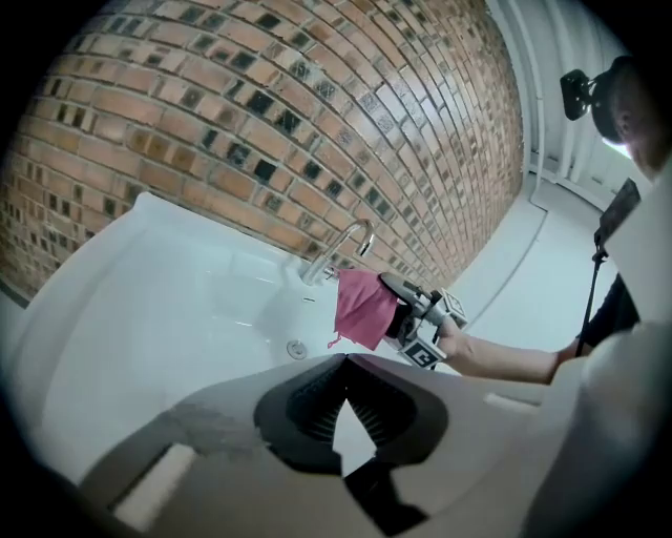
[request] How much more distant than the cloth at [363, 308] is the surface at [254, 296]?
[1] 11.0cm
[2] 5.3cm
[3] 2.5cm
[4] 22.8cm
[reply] [2]
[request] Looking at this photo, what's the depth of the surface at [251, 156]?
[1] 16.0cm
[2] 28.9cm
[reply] [2]
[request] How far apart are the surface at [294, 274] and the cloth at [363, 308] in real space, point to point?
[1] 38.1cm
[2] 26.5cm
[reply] [2]
